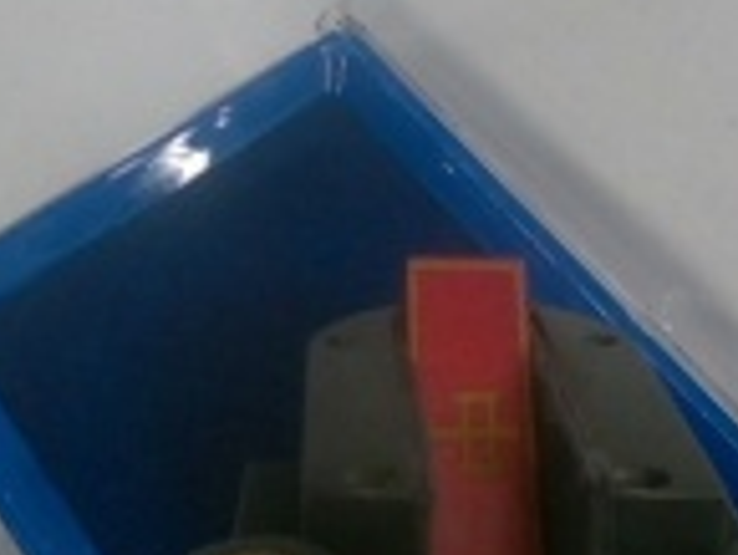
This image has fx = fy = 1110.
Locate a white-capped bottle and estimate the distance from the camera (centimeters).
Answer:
I can't tell, because I don't see any white-capped bottle.
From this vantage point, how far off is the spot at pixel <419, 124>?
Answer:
It's roughly 16.3 centimeters from the lens.
